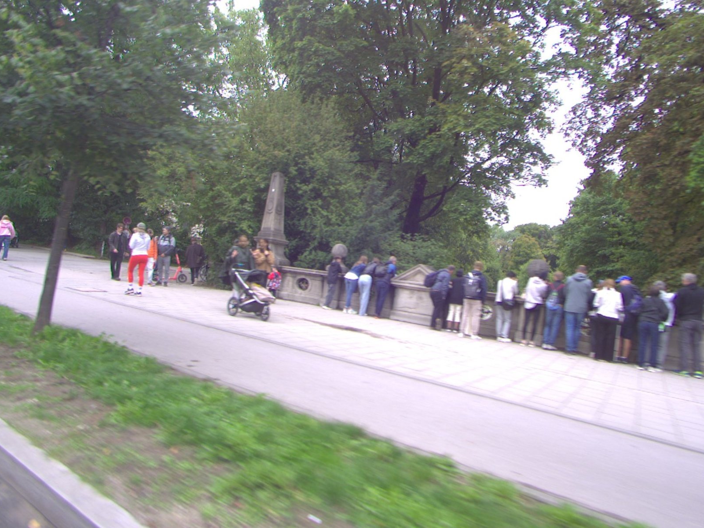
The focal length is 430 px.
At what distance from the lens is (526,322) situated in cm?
978

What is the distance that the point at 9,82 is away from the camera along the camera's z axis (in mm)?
4947

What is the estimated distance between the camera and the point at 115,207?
26.8 m

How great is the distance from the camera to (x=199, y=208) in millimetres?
16325

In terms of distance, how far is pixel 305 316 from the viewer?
35.6ft

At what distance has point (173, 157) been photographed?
215 inches

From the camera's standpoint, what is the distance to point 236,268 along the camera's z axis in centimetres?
983

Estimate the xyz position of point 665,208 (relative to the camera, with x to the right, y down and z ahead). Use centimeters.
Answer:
(1116, -189, 1487)

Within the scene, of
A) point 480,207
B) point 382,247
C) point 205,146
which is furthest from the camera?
point 480,207

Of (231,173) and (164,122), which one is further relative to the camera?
(231,173)

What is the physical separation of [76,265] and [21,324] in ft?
51.7

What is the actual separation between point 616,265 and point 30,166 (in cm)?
4399

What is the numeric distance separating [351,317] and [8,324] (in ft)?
23.6

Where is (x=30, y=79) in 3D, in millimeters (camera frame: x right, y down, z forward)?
(-2855, -1572, 4086)

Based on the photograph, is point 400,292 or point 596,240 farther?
point 596,240

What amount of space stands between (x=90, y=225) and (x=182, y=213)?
14.4 meters

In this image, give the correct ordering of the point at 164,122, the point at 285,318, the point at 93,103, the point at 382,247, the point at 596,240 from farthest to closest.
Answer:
the point at 596,240, the point at 382,247, the point at 285,318, the point at 164,122, the point at 93,103

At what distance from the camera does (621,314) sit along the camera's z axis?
8.40 m

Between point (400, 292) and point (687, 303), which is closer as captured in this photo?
point (687, 303)

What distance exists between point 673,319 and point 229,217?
43.2 feet

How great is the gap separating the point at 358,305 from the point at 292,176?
5.31m

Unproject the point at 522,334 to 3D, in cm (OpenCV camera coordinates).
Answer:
(398, 158, 991)

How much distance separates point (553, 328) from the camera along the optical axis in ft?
31.3
